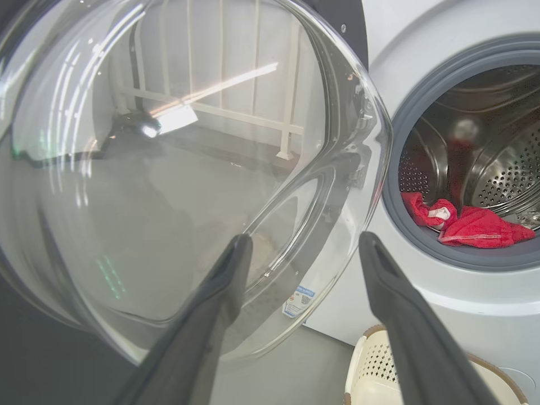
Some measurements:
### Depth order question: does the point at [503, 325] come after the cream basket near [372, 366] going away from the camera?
Nope

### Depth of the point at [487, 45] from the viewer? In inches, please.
12.5in

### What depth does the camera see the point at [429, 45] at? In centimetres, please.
34.6cm

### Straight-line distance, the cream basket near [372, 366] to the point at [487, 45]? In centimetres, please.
57.5cm

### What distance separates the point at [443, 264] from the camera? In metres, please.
0.445m

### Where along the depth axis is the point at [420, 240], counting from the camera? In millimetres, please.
449mm

